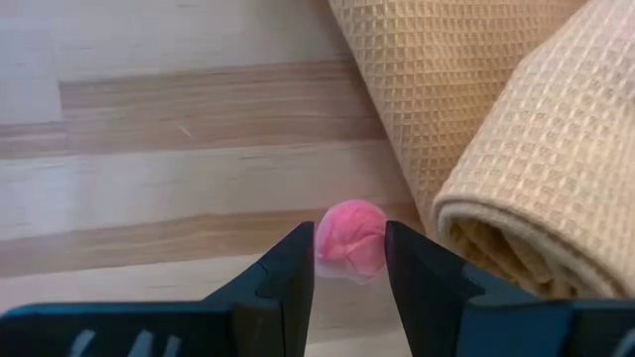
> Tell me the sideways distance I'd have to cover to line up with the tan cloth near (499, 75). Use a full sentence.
The arm's lateral step to align the jaws with the tan cloth near (499, 75) is 2.2in to the right.
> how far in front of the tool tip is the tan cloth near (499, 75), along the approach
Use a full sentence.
Along the gripper's pointing direction, the tan cloth near (499, 75) lies ahead of the fingertips by 1.3in.
